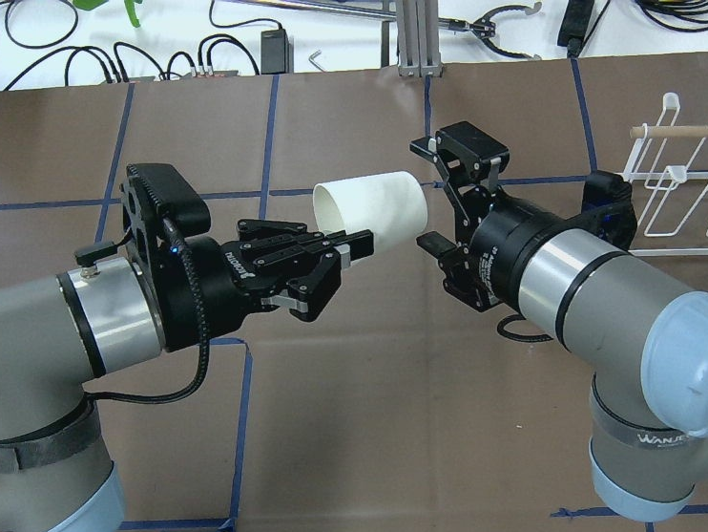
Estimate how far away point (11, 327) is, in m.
0.41
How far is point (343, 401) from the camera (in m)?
0.85
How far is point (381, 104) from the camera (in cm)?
105.0
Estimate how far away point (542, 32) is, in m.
1.21
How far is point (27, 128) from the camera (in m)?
1.08
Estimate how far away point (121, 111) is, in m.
1.09
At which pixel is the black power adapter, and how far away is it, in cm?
(275, 47), 121.6 cm
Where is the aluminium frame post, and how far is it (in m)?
(418, 52), 1.027 m
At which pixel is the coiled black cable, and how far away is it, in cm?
(681, 15), 120.8 cm
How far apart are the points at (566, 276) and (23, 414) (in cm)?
35.8
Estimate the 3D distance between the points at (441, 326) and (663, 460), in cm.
47.7
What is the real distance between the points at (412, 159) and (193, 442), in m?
0.51
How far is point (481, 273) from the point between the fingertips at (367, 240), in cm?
11.6
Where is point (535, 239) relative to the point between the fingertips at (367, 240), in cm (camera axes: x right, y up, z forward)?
12.5, -1.3, -9.1
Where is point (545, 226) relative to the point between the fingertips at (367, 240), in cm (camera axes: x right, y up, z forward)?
13.2, -0.5, -9.4
